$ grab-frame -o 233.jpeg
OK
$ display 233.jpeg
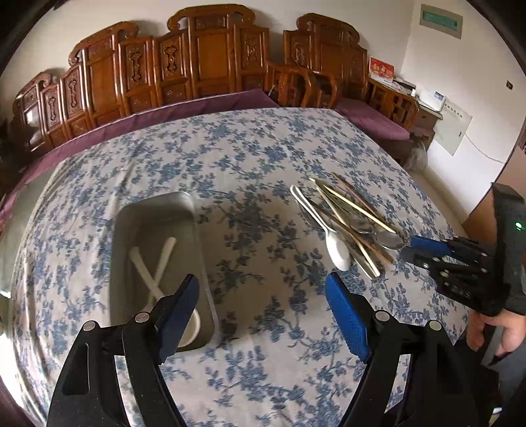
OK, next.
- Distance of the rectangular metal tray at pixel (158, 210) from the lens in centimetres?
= 27.6
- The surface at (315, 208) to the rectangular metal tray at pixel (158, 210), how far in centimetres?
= 25.4
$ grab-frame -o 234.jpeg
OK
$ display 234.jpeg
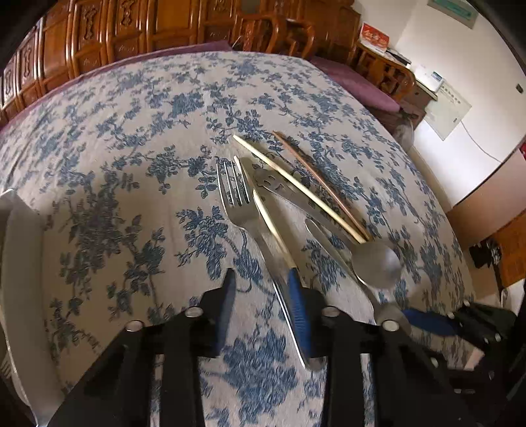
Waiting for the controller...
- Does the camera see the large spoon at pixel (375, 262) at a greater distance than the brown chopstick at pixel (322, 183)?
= nope
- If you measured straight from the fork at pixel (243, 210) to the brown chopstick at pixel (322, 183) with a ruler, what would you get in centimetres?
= 8.7
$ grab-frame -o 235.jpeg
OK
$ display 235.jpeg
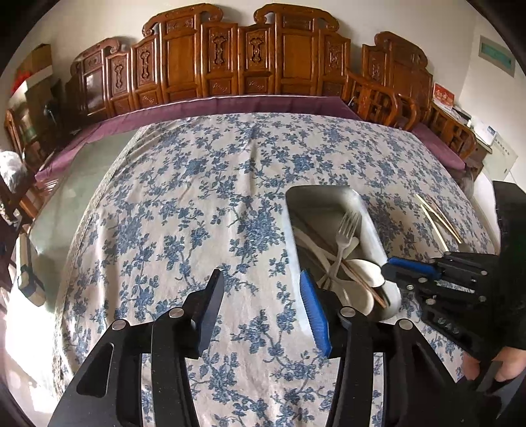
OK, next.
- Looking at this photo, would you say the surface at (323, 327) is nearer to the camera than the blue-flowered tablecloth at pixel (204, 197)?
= yep
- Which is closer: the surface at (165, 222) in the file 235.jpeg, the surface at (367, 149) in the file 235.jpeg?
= surface at (165, 222) in the file 235.jpeg
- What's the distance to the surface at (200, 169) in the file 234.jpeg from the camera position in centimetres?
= 17.7
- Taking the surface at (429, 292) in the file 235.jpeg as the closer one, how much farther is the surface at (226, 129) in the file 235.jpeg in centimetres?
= 39.2
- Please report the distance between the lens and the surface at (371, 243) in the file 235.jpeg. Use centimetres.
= 25.6
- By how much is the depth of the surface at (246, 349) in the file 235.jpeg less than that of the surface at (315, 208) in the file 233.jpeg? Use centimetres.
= 12.6
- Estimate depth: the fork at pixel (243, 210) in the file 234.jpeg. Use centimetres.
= 16.6
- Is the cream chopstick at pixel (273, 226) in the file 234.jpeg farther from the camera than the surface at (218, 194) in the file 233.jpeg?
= nope
